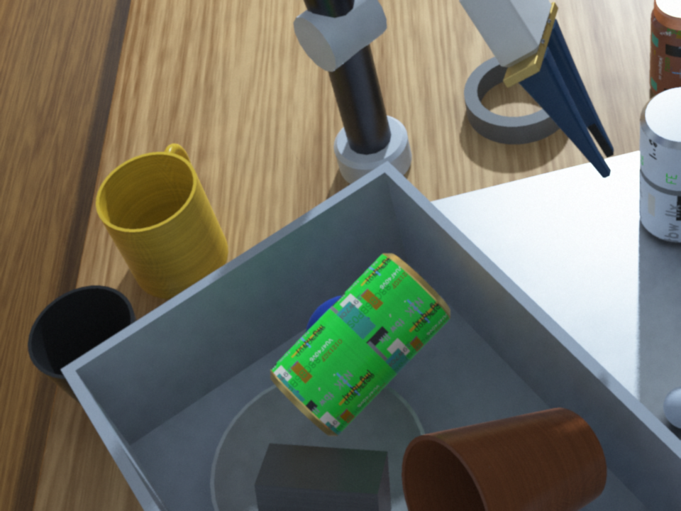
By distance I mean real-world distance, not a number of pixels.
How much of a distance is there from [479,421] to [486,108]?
0.321 metres

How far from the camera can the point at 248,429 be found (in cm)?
86.5

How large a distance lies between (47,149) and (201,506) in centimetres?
58.5

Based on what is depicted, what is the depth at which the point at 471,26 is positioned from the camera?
1.148 meters

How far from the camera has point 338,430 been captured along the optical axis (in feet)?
2.497

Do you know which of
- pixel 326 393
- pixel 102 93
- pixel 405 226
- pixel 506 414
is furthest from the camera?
pixel 102 93

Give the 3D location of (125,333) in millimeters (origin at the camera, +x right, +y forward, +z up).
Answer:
(-162, 834, -58)

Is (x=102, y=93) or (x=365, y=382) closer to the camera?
(x=365, y=382)

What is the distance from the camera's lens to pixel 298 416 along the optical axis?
87.8 cm

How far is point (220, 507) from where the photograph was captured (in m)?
0.818

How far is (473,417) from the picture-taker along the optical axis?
2.833ft

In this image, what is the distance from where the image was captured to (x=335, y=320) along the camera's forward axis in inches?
29.88

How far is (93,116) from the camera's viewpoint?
145.3cm

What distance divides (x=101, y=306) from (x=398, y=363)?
0.287m

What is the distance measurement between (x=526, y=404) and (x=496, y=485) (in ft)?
0.752

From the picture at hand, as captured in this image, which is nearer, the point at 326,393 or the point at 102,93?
the point at 326,393

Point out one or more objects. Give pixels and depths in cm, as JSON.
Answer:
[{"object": "mug", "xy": [171, 241], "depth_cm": 94.7}, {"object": "cup", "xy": [506, 465], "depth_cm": 65.0}]

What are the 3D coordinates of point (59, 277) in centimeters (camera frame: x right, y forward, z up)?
(-32.5, 128.7, -2.5)
